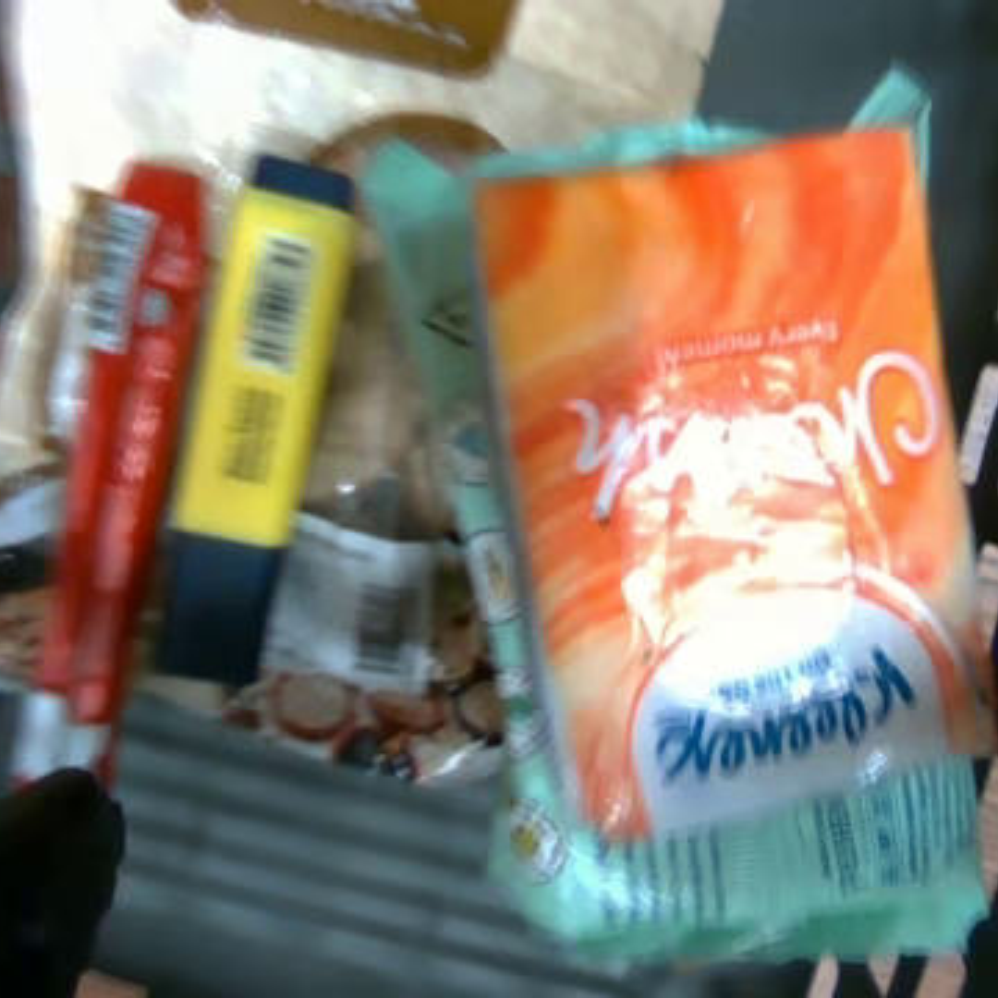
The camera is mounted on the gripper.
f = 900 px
**Question:** how far should the hand go to the side and up or down to be in front of the orange packet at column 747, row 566
In cm, please. No need to be exact.
**Answer:** right: 2, up: 2

**Question:** how far forward along the approach axis is the orange packet relative to the finger tips
In cm, please. No need to be exact. Digits only.
**Answer:** 2

